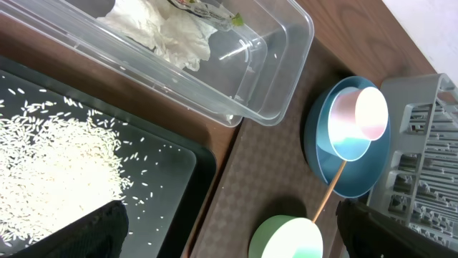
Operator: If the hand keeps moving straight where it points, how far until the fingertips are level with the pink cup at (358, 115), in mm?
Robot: roughly 224 mm
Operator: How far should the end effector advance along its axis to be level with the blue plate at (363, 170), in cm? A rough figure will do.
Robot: roughly 28 cm
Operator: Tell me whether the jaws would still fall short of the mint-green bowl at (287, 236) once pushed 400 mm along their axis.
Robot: no
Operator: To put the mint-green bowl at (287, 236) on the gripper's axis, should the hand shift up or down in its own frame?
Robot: down
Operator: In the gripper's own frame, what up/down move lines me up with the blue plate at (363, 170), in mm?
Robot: 187 mm down
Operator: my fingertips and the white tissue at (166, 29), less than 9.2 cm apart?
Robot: no
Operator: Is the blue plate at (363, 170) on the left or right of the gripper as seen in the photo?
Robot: right
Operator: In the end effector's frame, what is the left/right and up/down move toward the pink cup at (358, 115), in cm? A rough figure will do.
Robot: 18 cm right, 5 cm down
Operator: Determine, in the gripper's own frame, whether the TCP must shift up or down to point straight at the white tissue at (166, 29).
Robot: up
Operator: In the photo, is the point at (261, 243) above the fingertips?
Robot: no
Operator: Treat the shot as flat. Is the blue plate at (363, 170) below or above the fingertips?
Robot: above
